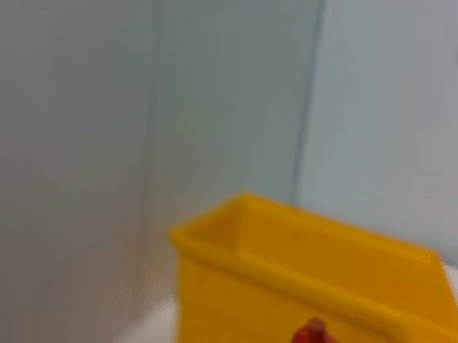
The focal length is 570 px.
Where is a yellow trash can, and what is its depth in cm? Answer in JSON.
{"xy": [314, 267], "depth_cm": 53.7}
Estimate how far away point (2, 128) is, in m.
0.361
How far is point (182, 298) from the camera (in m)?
0.476
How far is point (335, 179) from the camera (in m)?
0.842
